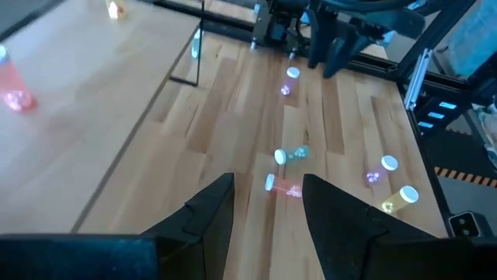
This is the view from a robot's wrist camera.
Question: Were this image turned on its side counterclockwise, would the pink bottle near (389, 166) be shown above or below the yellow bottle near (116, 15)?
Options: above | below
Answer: above

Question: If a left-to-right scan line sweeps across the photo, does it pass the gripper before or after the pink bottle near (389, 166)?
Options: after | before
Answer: before

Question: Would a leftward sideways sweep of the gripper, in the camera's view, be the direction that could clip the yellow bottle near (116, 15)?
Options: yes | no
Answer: yes

